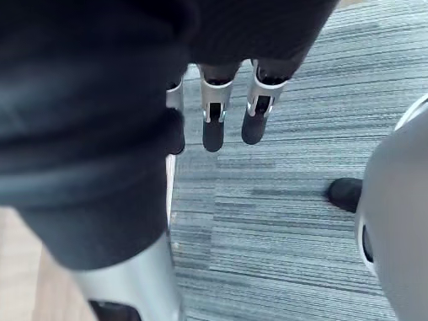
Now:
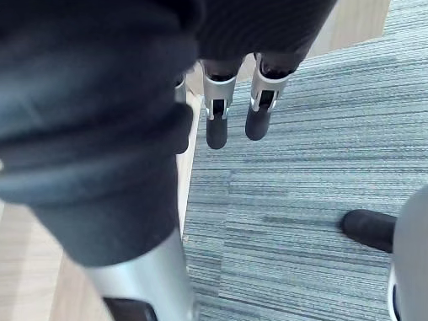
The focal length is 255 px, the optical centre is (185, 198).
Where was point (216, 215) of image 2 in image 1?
[204, 190]
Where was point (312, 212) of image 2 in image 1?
[299, 183]
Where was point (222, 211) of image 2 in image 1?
[210, 186]
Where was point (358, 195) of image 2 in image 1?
[343, 163]
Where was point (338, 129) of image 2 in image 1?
[324, 98]
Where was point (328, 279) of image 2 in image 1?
[315, 246]
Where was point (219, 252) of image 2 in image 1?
[209, 227]
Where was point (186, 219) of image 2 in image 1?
[174, 197]
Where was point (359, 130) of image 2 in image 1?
[344, 99]
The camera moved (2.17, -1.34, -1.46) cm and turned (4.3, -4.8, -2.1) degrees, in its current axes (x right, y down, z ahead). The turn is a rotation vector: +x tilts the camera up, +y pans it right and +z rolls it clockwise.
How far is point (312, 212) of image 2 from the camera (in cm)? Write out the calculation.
Match in image 1: (299, 183)
Lens distortion: small
With the camera's turn undone = (299, 183) rotated by (-4.3, 4.8, 2.1) degrees = (326, 207)
Disparity in x = 326 - 312 = 14 px
Pixels from centre = 326 - 185 = 141 px
Depth = (focal length * move right - pixels from centre * move ahead) / disparity = (255 * 2.17 - 141 * (-1.46)) / 14 = (553.35 - (-205.86)) / 14 = 759.21 / 14 = 54.2 cm
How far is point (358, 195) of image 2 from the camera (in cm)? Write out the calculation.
Match in image 1: (343, 163)
Lens distortion: small
With the camera's turn undone = (343, 163) rotated by (-4.3, 4.8, 2.1) degrees = (374, 187)
Disparity in x = 374 - 358 = 16 px
Pixels from centre = 374 - 185 = 189 px
Depth = (focal length * move right - pixels from centre * move ahead) / disparity = (255 * 2.17 - 189 * (-1.46)) / 16 = (553.35 - (-275.94)) / 16 = 829.29 / 16 = 51.8 cm
